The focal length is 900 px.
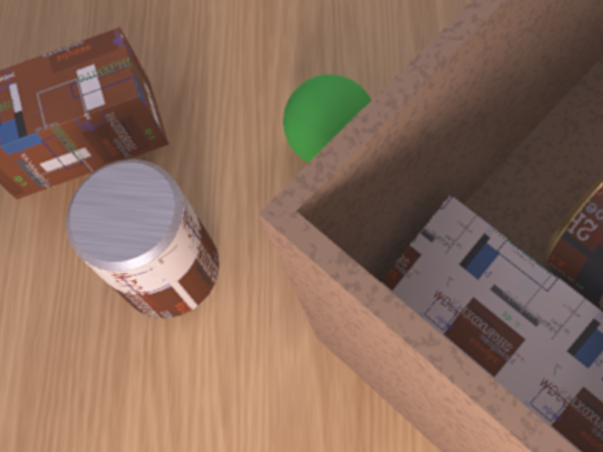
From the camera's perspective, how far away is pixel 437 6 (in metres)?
0.70

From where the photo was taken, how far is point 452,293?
53.1 cm

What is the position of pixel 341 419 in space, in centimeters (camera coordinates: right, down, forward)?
(2.6, 12.6, 59.3)

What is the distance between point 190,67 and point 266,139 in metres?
0.09

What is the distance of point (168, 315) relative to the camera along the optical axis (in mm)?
625

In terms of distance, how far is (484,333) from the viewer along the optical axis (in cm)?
52.1

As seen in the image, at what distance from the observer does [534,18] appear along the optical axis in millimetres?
490

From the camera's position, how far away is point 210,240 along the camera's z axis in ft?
2.04

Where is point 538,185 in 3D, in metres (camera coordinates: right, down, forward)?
(0.167, -0.029, 0.631)

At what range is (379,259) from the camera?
56.3 cm

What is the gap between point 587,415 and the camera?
496mm

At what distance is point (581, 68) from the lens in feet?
2.09

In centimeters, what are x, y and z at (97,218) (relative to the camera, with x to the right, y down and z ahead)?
(-12.4, -0.5, 54.8)

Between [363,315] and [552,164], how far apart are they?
28.4 centimetres
